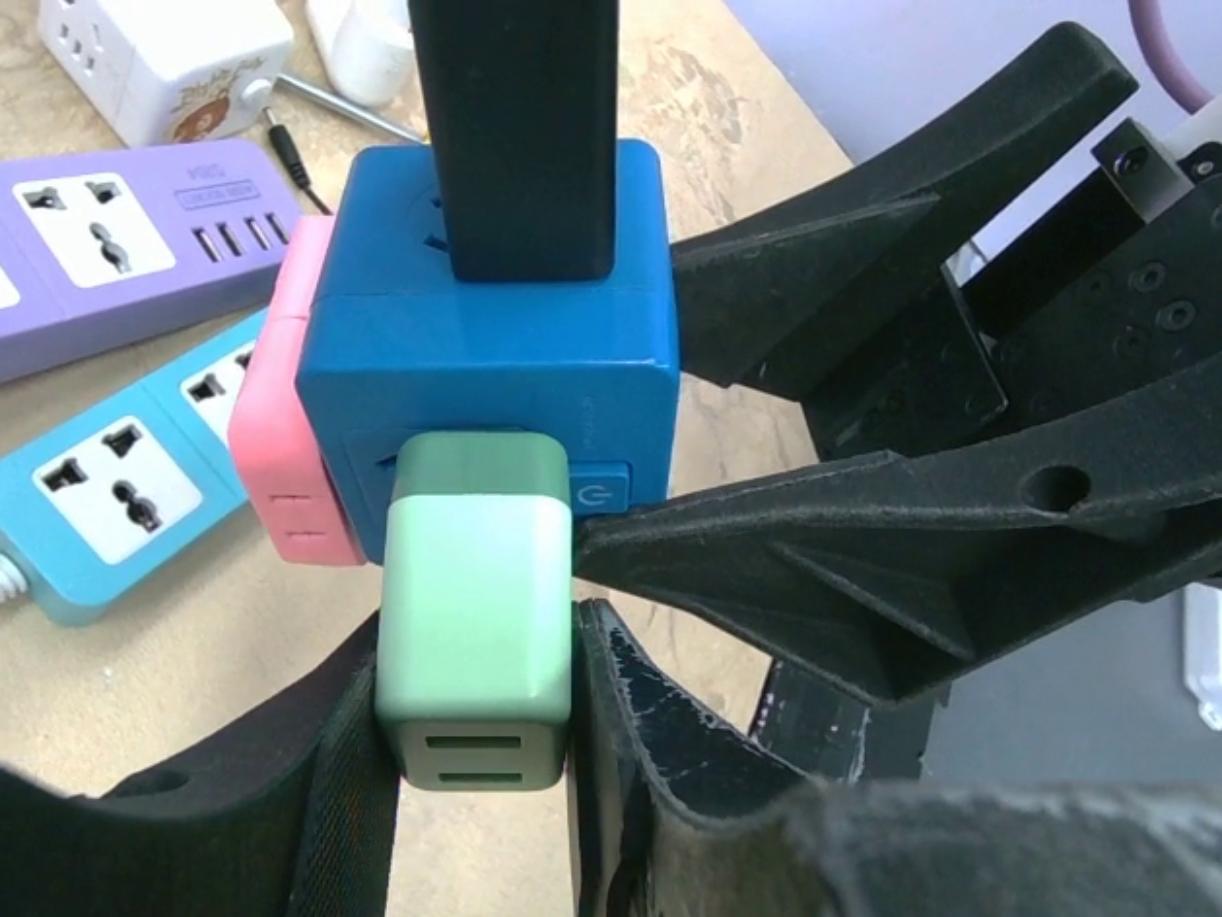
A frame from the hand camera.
Q1. When the green plug near <478, 554> is moved to the pink plug near <272, 436>, does it go right or left in the photo?
A1. left

Q2. The cyan power strip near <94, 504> is where the blue cube socket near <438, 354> has to end up. Which way does it move, left or right?
A2. left

Q3. The green plug near <478, 554> is the goal: which vertical direction on screen gets the blue cube socket there?
A3. down

